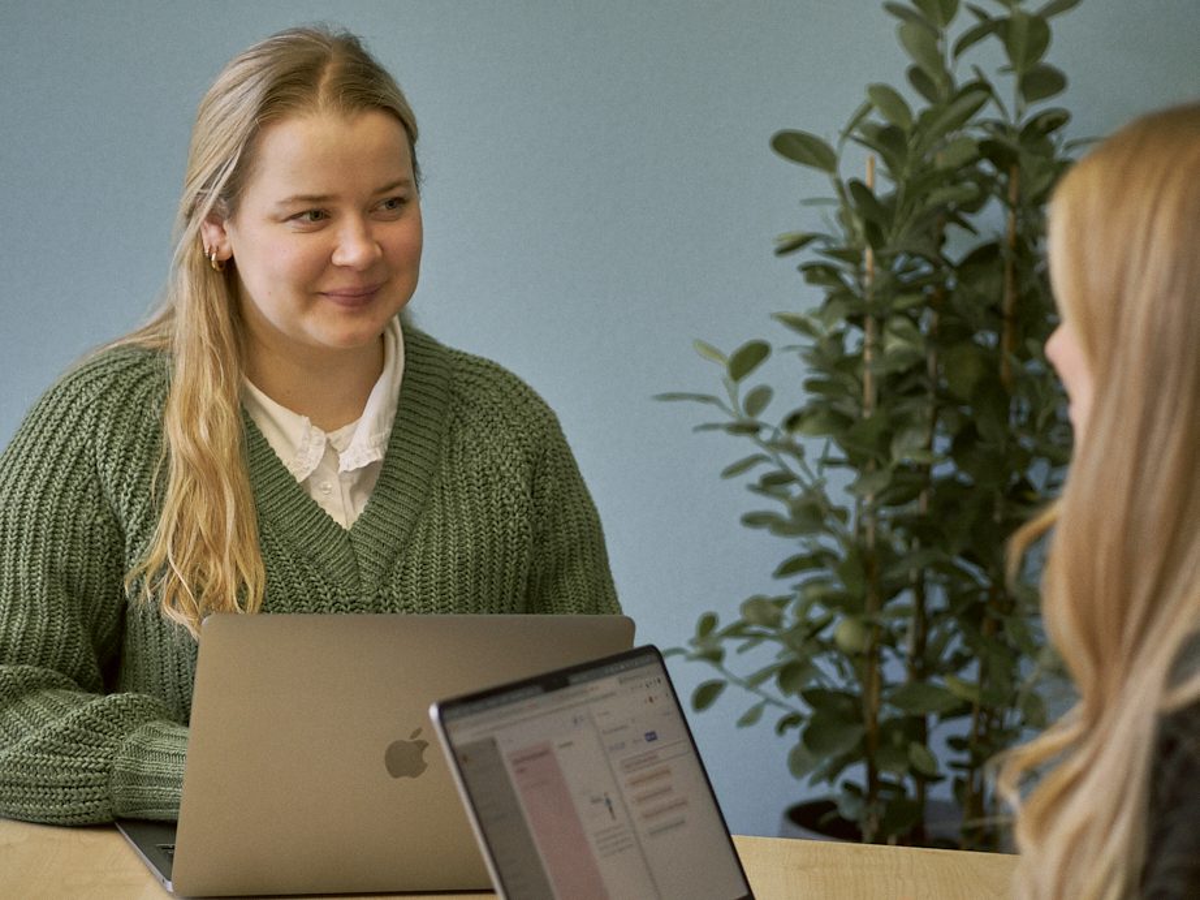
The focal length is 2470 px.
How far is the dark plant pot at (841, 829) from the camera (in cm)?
271.8
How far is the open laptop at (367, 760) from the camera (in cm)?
165.3
